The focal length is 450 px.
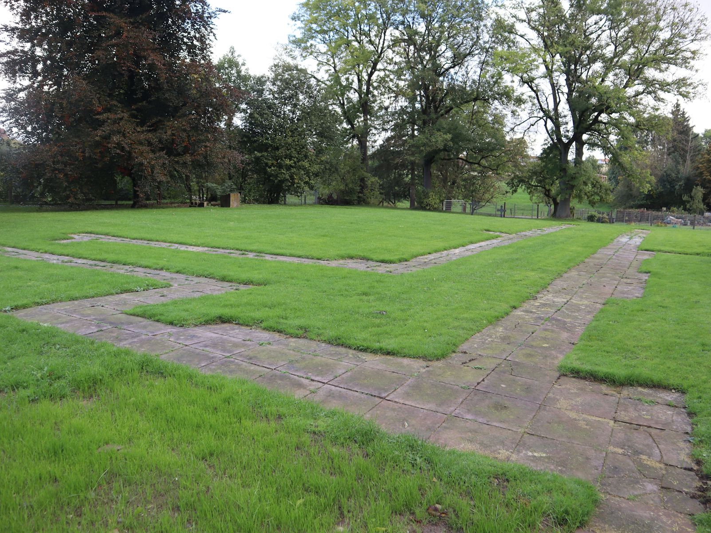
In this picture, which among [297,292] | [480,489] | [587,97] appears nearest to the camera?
[480,489]

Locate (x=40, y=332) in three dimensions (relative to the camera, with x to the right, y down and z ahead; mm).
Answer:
(-3054, 640, 4384)

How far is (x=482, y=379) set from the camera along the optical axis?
3658mm

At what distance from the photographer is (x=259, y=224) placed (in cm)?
1637

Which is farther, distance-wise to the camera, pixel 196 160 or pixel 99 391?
pixel 196 160

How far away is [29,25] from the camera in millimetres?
19810

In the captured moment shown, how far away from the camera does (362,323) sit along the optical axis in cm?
501

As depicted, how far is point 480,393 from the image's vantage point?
338 cm

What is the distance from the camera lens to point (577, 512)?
80.3 inches

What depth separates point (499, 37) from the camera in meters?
30.8

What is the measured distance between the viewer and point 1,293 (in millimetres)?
5878

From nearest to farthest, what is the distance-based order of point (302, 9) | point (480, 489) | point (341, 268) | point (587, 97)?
point (480, 489) < point (341, 268) < point (587, 97) < point (302, 9)

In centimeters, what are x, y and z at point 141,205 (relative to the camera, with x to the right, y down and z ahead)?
(-1112, -317, 2337)

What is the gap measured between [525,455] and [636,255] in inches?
447

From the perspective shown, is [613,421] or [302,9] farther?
[302,9]

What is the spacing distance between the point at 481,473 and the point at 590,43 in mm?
33773

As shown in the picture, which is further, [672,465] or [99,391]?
[99,391]

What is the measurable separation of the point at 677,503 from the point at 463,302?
13.0 ft

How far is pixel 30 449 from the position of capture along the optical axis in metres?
2.46

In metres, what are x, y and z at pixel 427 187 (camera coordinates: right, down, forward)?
(5.49, -6.02, 33.96)

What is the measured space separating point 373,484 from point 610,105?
3067cm

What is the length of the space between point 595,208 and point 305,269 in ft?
202

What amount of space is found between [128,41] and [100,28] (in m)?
2.22
